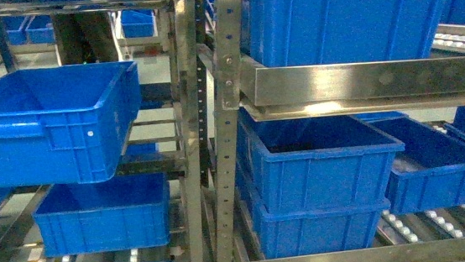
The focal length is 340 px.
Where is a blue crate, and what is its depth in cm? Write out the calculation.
Position in the image: (118, 213)
Endpoints: (36, 222), (168, 208)
Size in pixels = √((168 − 36)² + (222 − 208)²) = 133 px
Physical size ≈ 41.2 cm
Depth = focal length × physical size ÷ size in pixels = 340 × 41.2 ÷ 133 = 105.3 cm
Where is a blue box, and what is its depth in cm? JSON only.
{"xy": [339, 13], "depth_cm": 58.4}
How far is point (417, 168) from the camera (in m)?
1.329
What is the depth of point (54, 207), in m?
1.190
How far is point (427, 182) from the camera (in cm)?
111.0
